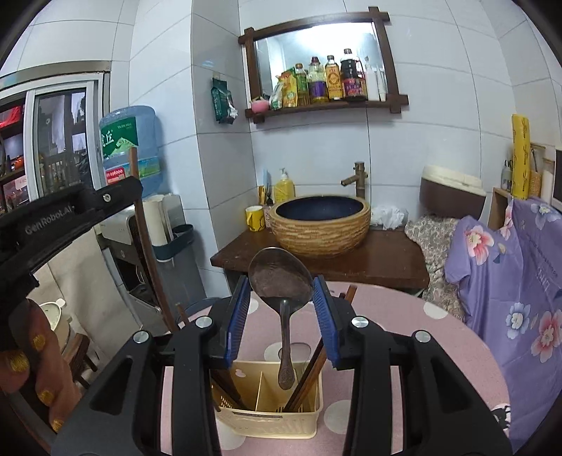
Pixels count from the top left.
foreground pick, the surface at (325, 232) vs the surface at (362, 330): the surface at (362, 330)
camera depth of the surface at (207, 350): 67 mm
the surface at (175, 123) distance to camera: 722 mm
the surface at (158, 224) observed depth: 655 mm
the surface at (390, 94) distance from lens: 694 mm
